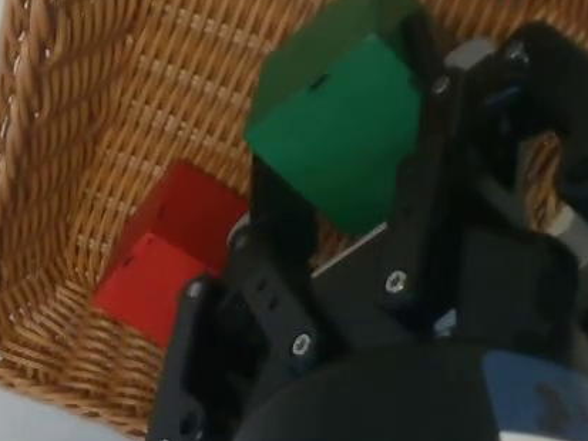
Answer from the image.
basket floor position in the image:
(x=167, y=54)
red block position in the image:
(x=170, y=258)
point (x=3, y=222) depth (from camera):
12.8 inches
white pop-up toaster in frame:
no
